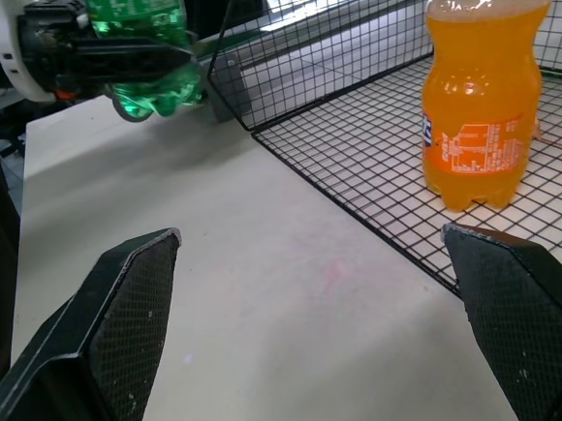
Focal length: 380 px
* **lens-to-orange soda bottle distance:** 200 mm.
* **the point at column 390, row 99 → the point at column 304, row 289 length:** 255 mm.
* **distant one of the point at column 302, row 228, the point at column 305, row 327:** The point at column 302, row 228.
